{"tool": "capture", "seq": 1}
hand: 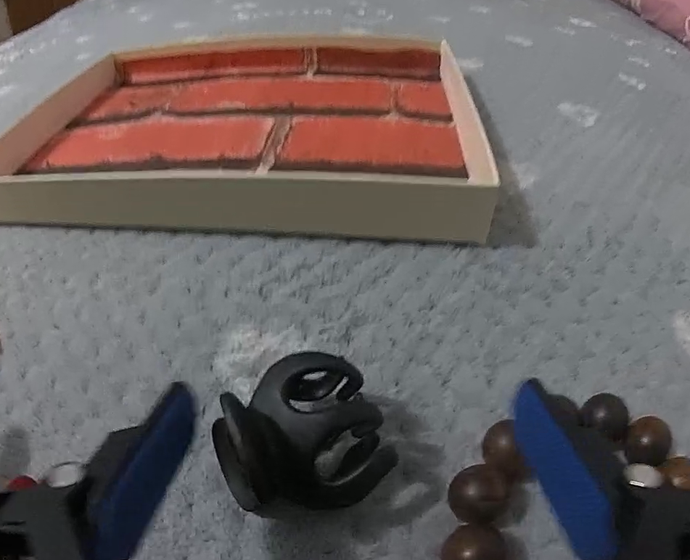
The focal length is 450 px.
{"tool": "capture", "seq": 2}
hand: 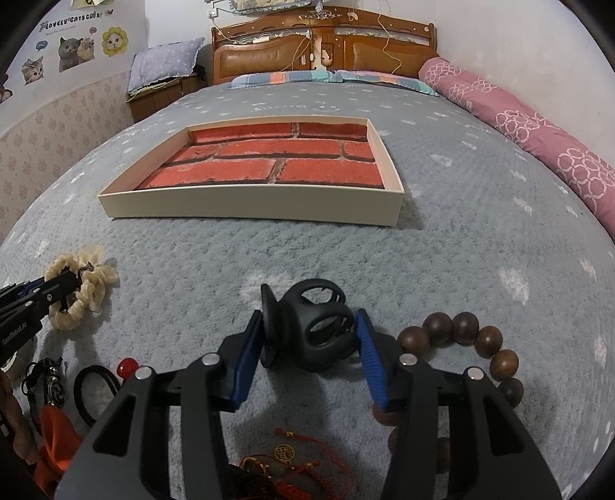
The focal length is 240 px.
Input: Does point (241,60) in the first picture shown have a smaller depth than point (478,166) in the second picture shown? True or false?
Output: false
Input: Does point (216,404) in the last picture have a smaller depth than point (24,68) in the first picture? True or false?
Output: true
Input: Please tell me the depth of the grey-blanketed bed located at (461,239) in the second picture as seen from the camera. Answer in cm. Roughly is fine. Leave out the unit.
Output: 18
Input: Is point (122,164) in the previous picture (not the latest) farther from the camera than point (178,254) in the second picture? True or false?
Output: true
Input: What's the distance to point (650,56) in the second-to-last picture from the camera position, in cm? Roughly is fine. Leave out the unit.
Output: 49
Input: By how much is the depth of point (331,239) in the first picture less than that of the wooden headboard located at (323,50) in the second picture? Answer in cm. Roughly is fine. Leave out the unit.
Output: 104
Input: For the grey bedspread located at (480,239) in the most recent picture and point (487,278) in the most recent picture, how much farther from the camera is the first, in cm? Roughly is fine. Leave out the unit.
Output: 3
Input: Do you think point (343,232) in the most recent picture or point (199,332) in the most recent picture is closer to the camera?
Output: point (199,332) in the most recent picture
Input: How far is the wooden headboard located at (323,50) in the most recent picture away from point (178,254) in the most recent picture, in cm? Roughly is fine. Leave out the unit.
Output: 184
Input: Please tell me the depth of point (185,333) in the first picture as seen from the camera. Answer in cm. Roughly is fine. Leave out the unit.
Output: 18
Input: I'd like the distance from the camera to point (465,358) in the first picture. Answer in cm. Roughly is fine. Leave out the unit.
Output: 17
